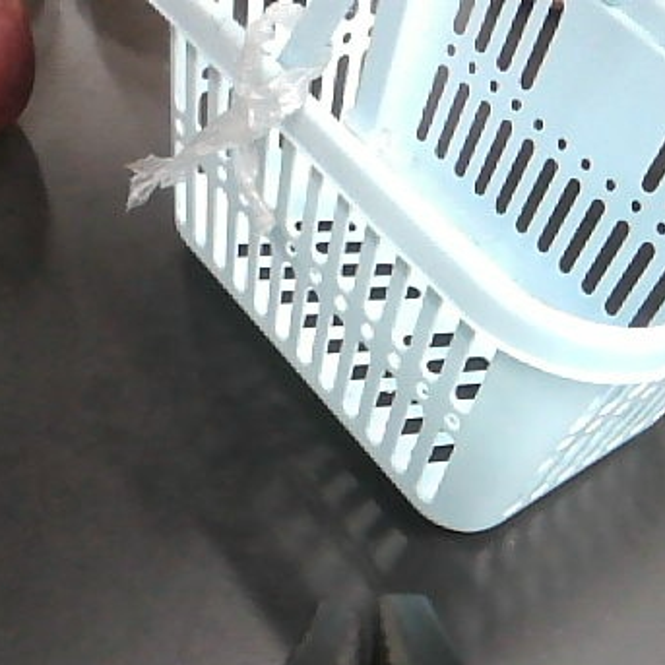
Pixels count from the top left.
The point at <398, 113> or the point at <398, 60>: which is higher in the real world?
The one that's higher is the point at <398, 60>.
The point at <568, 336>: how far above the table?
Measured up from the table, the point at <568, 336> is at 146 millimeters.
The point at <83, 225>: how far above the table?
The point at <83, 225> is 0 millimeters above the table.
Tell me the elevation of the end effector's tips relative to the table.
To bring its tips level with the table, the hand must descend 215 millimeters.
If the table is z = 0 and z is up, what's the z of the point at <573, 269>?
The point at <573, 269> is 23 millimeters above the table.
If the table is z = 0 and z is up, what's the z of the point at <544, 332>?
Relative to the table, the height of the point at <544, 332> is 145 millimeters.
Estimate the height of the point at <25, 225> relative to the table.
Relative to the table, the height of the point at <25, 225> is 0 millimeters.
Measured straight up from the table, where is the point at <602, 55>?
The point at <602, 55> is 119 millimeters above the table.
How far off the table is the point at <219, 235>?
Relative to the table, the height of the point at <219, 235> is 42 millimeters.
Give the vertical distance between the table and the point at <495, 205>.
Relative to the table, the height of the point at <495, 205> is 21 millimeters.
